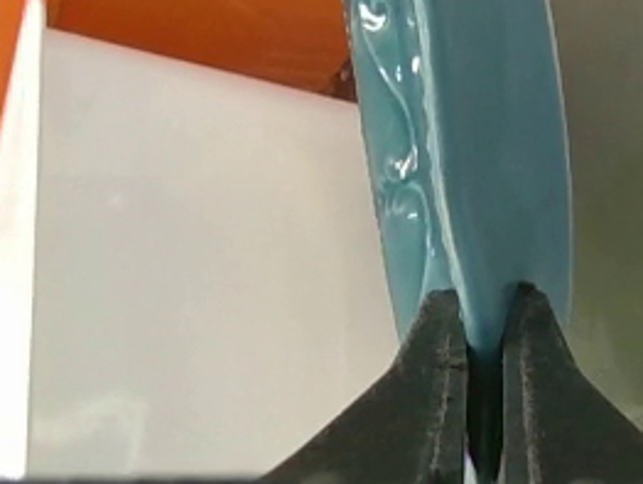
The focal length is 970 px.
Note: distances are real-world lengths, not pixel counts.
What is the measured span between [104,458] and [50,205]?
0.080 metres

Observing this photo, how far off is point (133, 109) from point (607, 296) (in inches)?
7.51

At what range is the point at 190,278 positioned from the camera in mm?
335

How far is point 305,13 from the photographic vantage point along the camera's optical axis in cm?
42.3

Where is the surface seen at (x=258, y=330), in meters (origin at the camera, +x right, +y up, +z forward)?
(-0.020, -0.030, 0.339)

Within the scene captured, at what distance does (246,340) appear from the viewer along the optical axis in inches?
13.25

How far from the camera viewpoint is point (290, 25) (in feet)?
1.410

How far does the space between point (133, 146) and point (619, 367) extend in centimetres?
19.2

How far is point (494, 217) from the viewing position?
12.4 centimetres

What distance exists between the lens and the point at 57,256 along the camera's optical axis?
0.315m

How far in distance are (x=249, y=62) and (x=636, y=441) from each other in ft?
1.247

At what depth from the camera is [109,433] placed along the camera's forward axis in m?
0.303

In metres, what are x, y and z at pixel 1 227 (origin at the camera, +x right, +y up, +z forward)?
(-0.164, 0.009, 0.541)

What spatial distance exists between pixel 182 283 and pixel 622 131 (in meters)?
0.165

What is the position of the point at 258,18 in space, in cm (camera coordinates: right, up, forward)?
(-2.6, 9.6, 42.1)

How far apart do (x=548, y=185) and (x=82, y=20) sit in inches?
12.12

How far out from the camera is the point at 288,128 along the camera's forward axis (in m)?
0.379

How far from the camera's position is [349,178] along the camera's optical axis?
0.382 m
